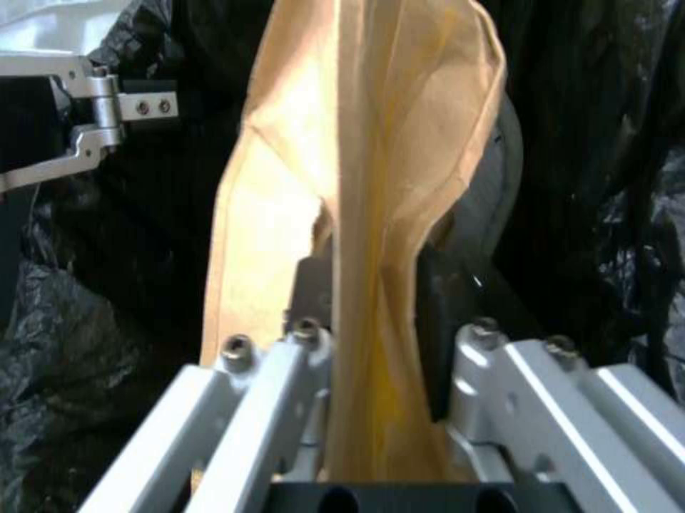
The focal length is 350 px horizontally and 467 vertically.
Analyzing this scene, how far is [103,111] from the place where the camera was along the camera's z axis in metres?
0.197
